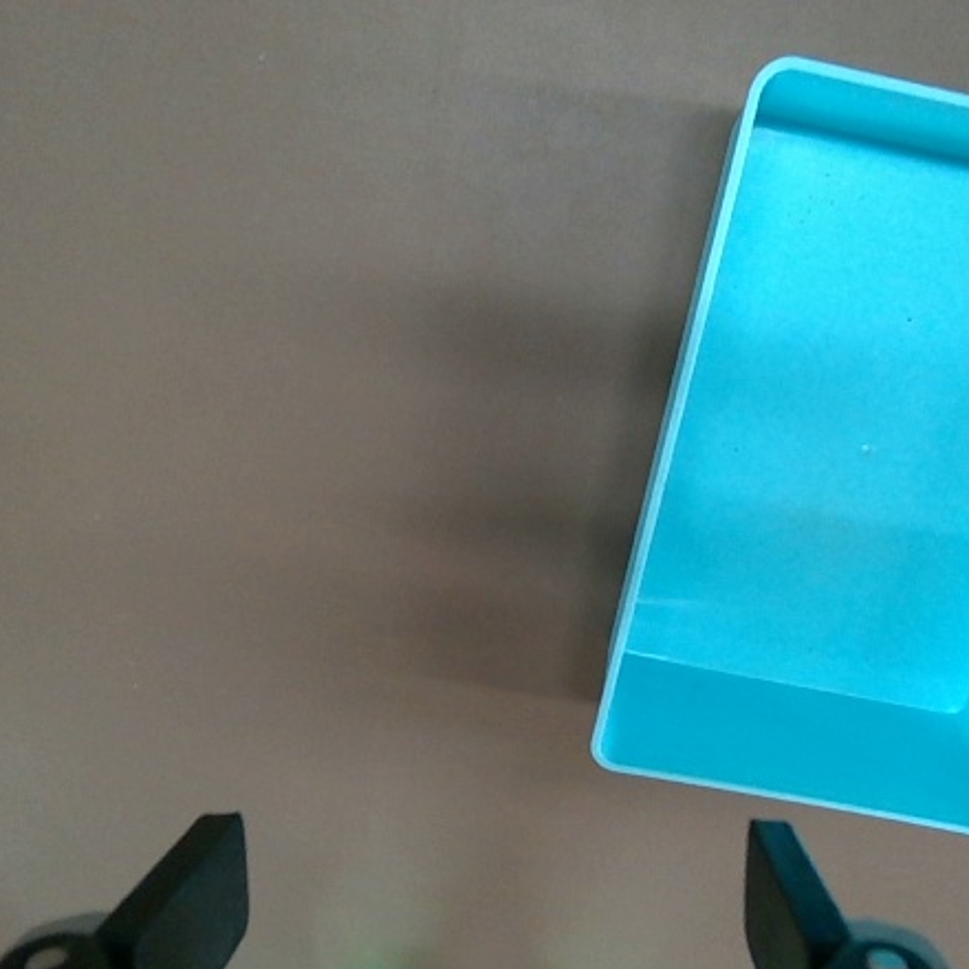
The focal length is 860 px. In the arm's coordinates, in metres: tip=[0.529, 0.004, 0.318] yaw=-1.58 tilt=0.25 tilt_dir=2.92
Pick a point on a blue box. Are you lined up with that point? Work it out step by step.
Blue box: pixel (930, 463)
Going straight down, the gripper lands at: (565, 430)
Error right in the picture ≈ 0.200 m
Error up in the picture ≈ -0.018 m
Picture right, in the arm's axes = (cos(yaw), sin(yaw)) = (cos(-1.58), sin(-1.58)) = (-0.009, -1.000)
Picture up, in the arm's axes = (-sin(yaw), cos(yaw)) = (1.000, -0.009)
Move = error right × picture right + error up × picture up = 0.200 × (-0.009, -1.000) + (-0.018) × (1.000, -0.009) = (-0.020, -0.200) m
Target = tip + move = (0.529, 0.004) + (-0.020, -0.200) = (0.509, -0.196) m
Distance to move = √((-0.020)² + (-0.200)²) = 0.201 m
Lined up (within 0.02 m)? 0.201 ≥ 0.02, so no
